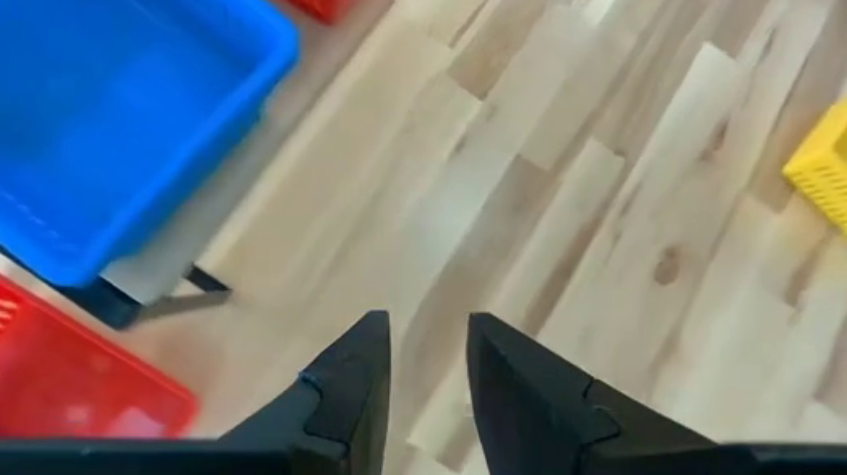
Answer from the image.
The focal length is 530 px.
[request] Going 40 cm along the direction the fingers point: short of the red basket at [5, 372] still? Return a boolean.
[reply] false
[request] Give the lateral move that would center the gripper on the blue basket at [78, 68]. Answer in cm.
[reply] left 14.2
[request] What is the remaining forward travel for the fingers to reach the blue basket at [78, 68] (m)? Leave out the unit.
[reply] 0.136
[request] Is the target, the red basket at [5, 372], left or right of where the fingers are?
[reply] left
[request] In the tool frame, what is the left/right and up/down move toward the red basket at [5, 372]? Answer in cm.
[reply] left 25.7; down 13.4
